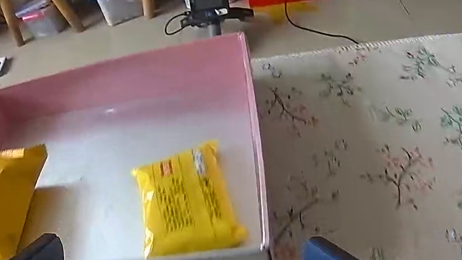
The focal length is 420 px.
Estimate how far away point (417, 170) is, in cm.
25.7
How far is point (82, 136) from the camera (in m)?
0.361
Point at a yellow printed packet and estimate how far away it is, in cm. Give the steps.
Position in the image: (186, 196)
Edge pixels: (142, 206), (228, 193)
Apparent size = √((228 − 142)² + (206 − 193)²) = 87 px
True size ≈ 5.5 cm
Distance from the camera = focal length × true size / apparent size = 420 × 5.5 / 87 = 26.6 cm
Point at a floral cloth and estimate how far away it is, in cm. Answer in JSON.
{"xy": [436, 148], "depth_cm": 26.5}
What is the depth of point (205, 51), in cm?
34.3
